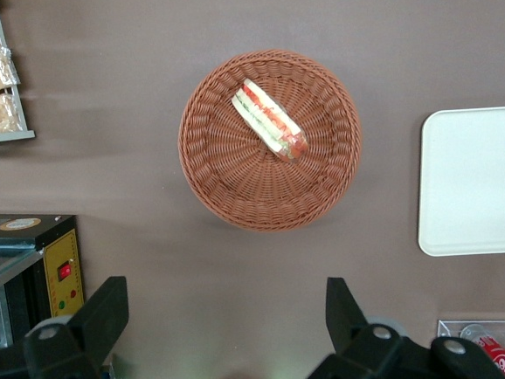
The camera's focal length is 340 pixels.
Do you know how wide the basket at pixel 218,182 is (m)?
0.292 m
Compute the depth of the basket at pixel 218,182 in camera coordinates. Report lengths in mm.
598 mm
